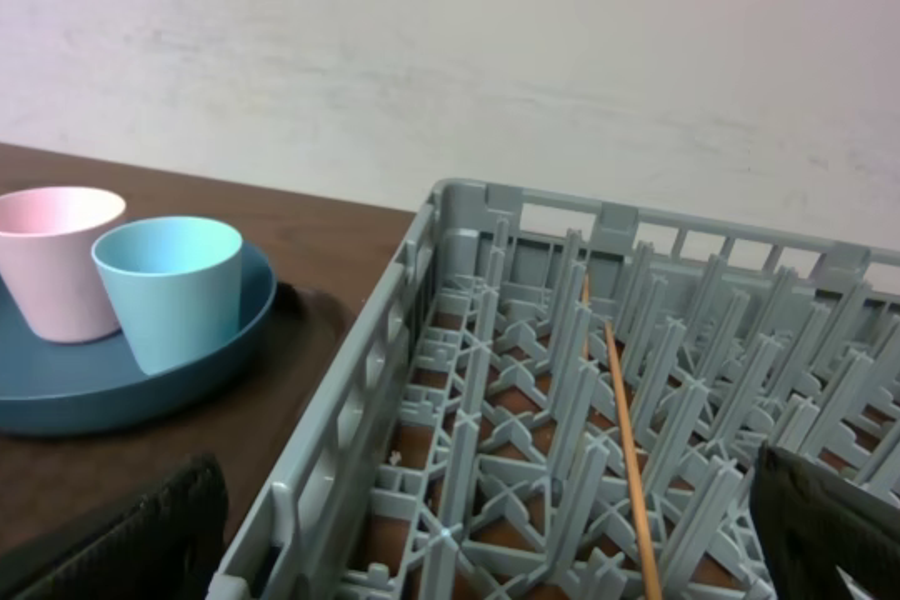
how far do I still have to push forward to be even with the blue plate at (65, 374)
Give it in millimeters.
203mm.
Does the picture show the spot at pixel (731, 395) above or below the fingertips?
Above.
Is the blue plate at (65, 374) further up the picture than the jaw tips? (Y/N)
Y.
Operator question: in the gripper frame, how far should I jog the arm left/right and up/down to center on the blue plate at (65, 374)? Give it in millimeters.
Left by 251mm and down by 106mm.
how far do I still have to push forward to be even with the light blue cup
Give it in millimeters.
244mm.
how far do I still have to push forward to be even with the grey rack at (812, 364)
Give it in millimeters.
295mm.
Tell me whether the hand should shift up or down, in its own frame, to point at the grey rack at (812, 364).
Down.
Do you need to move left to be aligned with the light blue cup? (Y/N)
Y.
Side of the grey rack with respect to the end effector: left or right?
Right.
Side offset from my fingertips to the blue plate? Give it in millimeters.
Left by 251mm.
